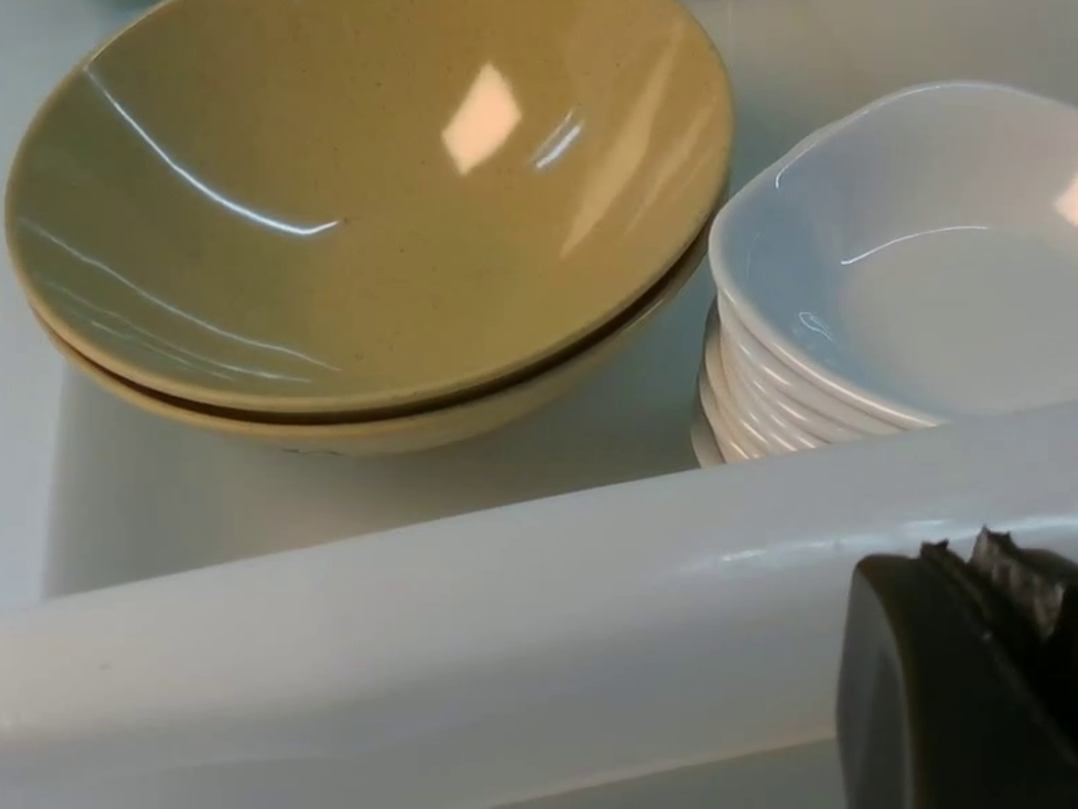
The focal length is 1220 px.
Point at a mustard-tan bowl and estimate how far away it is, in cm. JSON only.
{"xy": [371, 168], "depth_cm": 45.1}
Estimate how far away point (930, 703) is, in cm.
9.0
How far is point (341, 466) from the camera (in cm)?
40.4
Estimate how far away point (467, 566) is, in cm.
20.5
